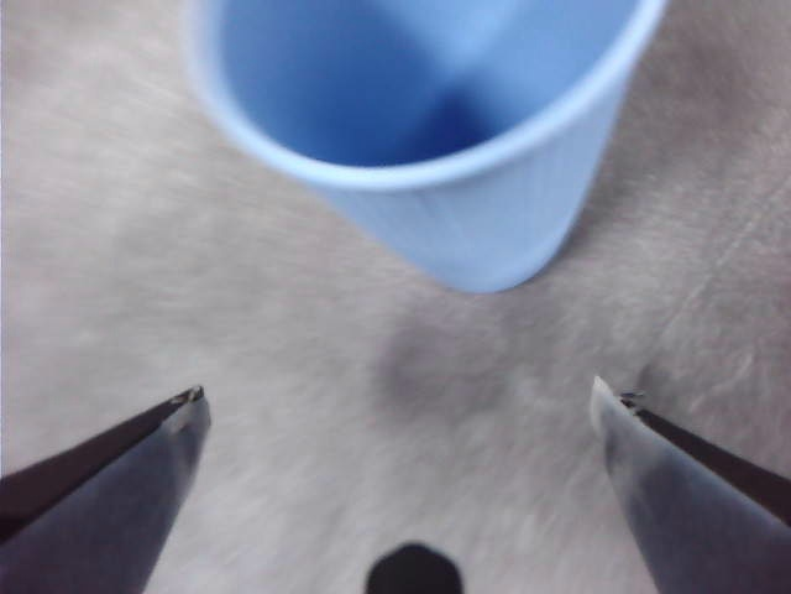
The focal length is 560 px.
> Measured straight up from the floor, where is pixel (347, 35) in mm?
73
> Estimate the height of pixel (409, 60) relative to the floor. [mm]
53
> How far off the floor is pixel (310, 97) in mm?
75
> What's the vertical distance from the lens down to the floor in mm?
177
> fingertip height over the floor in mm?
46
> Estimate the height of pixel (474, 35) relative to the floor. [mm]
54
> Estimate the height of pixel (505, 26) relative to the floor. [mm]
58
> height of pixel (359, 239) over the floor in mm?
0
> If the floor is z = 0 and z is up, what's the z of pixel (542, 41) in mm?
59
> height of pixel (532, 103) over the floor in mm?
34
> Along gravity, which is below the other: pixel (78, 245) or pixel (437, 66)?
pixel (78, 245)
